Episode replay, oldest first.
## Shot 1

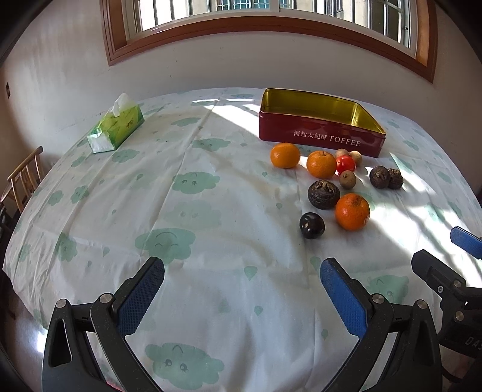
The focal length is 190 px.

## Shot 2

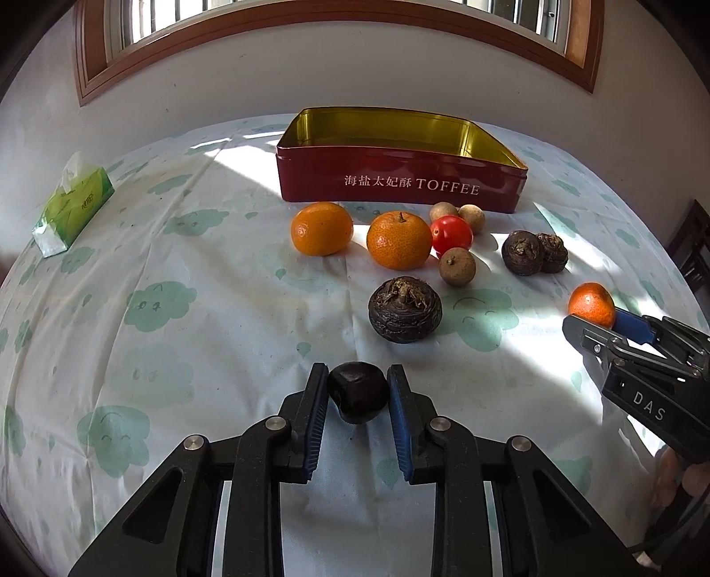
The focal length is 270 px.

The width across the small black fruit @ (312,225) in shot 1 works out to 25 millimetres.
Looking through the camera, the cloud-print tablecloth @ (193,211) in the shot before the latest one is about 208 millimetres away.
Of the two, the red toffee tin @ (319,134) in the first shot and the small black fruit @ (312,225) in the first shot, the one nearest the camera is the small black fruit.
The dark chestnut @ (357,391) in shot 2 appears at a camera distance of 104 millimetres.
